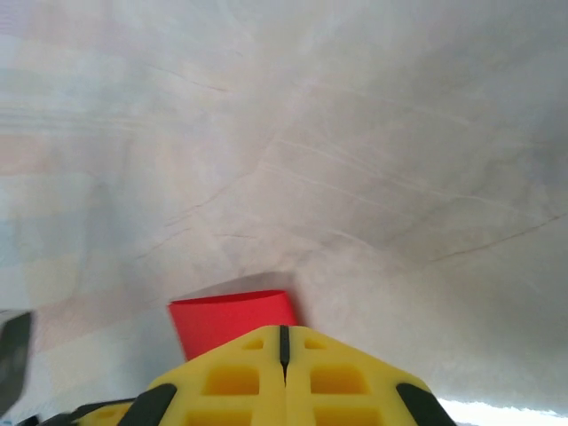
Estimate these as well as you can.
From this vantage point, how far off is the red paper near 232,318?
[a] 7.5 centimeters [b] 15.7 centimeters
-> [b]
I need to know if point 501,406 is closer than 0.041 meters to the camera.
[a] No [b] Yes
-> [a]
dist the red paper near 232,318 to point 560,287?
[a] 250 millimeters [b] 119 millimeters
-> [b]
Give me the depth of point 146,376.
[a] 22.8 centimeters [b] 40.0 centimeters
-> [a]
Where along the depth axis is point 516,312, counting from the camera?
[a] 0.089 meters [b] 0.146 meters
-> [a]
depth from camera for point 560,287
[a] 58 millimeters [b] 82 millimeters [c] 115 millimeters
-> [b]
